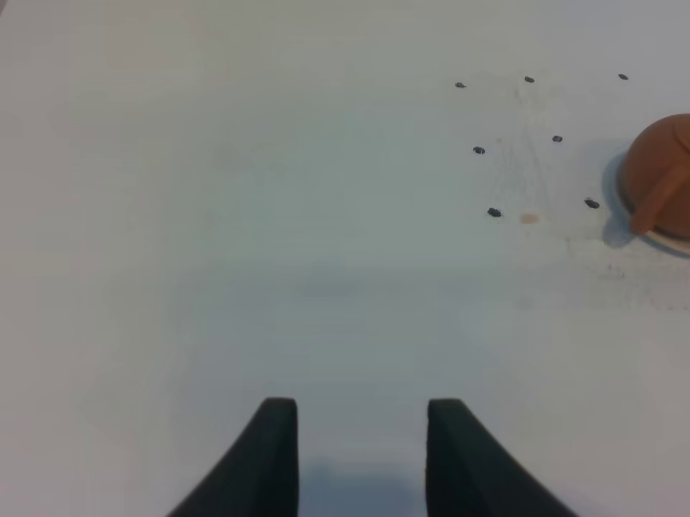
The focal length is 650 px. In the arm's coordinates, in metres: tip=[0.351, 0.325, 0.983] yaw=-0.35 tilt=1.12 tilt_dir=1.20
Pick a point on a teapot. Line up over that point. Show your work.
Teapot: at (660, 178)
Going straight down, the gripper lands: below the picture
Gap right in the picture ≈ 0.202 m
Gap up in the picture ≈ 0.258 m
Picture right, in the arm's axes = (cos(yaw), sin(yaw)) = (cos(-0.35), sin(-0.35)) = (0.939, -0.343)
Picture up, in the arm's axes = (-sin(yaw), cos(yaw)) = (0.343, 0.939)
Move = gap right × picture right + gap up × picture up = 0.202 × (0.939, -0.343) + 0.258 × (0.343, 0.939) = (0.278, 0.173) m
Target = tip + move = (0.351, 0.325) + (0.278, 0.173) = (0.629, 0.498) m
Distance to move = √(0.278² + 0.173²) = 0.327 m
Lined up before moving (within 0.02 m)? 0.327 ≥ 0.02, so no
